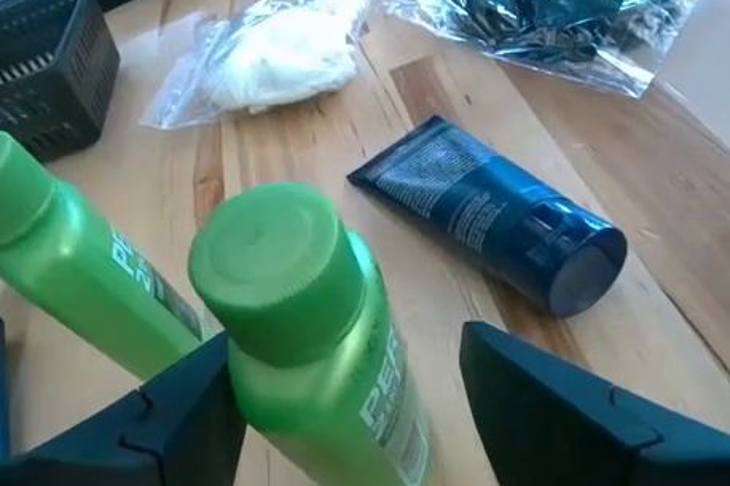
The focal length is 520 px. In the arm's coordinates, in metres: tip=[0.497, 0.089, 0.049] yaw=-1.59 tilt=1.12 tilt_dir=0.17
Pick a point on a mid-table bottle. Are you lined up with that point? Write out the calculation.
Mid-table bottle: at (322, 362)
Where the gripper would land if it went straight down: (366, 339)
Error right in the image: about 0.001 m
Error up in the image: about -0.022 m
Image right, in the arm's axes = (cos(yaw), sin(yaw)) = (cos(-1.59), sin(-1.59)) = (-0.019, -1.000)
Image up, in the arm's axes = (-sin(yaw), cos(yaw)) = (1.000, -0.019)
Move = error right * image right + error up * image up = 0.001 * (-0.019, -1.000) + (-0.022) * (1.000, -0.019) = (-0.022, -0.001) m
New position = tip + move = (0.497, 0.089) + (-0.022, -0.001) = (0.475, 0.088) m
Distance to move = sqrt((-0.022)^2 + (-0.001)^2) = 0.022 m
Lined up (within 0.02 m)? 0.022 >= 0.02, so no
